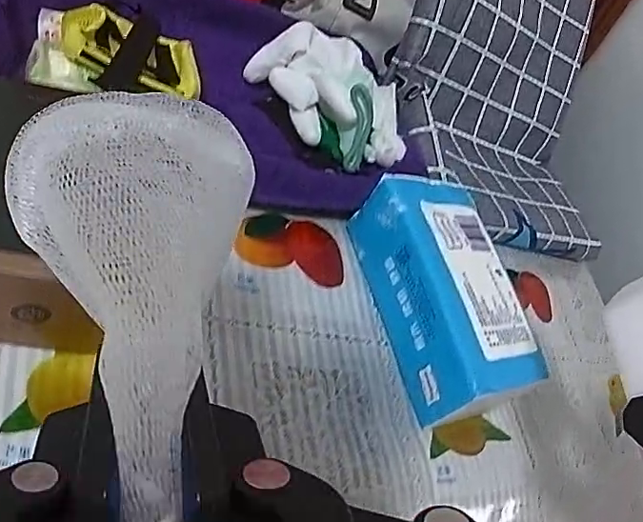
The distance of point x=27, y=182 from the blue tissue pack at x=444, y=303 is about 27.1 cm.
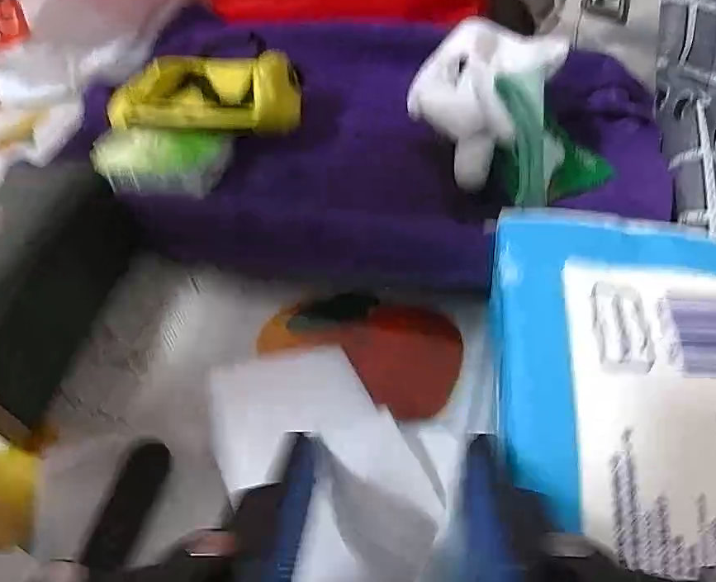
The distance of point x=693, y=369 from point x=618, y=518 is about 5.0 cm.
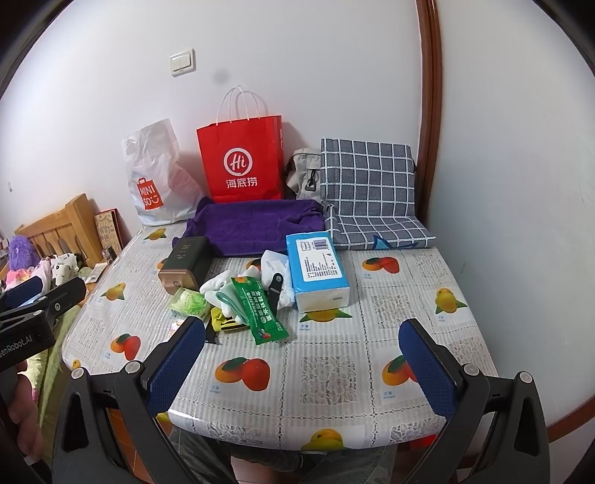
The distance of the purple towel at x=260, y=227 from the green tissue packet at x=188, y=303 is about 29.3 cm.
